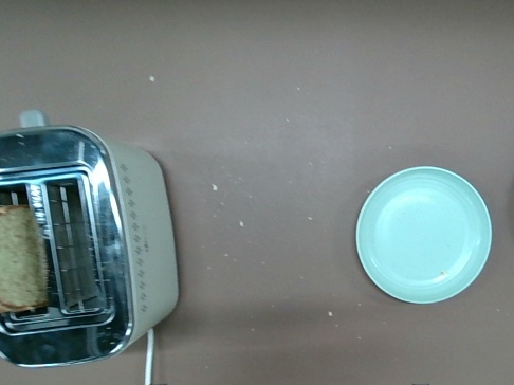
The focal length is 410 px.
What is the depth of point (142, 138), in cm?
58.9
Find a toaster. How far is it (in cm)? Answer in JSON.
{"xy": [94, 190], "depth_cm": 41.5}
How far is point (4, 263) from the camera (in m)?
0.39
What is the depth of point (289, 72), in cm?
59.1
